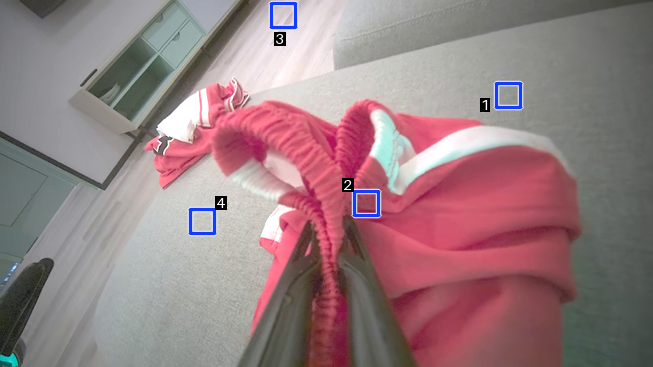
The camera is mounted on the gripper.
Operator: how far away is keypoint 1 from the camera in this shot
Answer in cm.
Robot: 18.3 cm
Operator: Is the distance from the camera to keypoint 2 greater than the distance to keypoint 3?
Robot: Nope
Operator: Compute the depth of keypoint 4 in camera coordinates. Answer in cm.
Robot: 30.7 cm
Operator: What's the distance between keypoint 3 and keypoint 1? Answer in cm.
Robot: 214.9 cm
